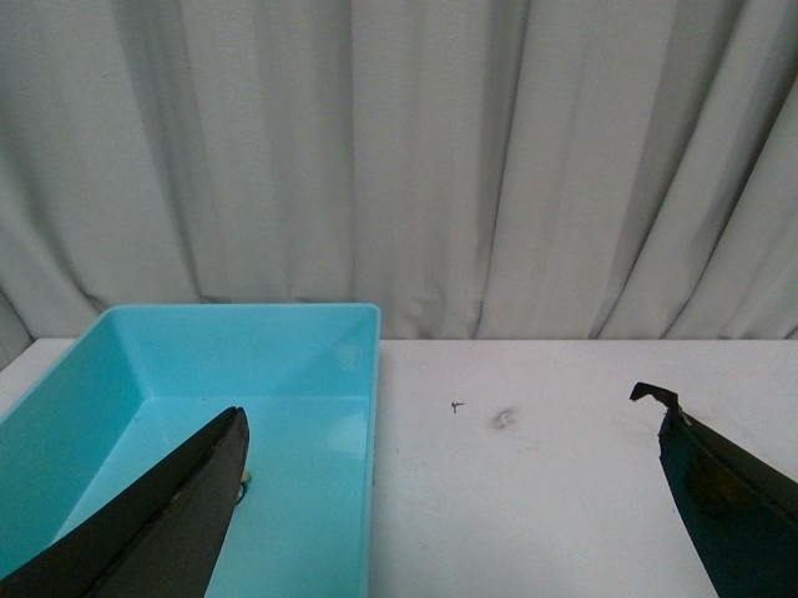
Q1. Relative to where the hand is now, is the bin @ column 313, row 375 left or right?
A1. left

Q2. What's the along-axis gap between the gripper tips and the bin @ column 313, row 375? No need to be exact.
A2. 30 cm

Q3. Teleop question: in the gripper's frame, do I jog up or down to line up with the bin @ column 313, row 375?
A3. down

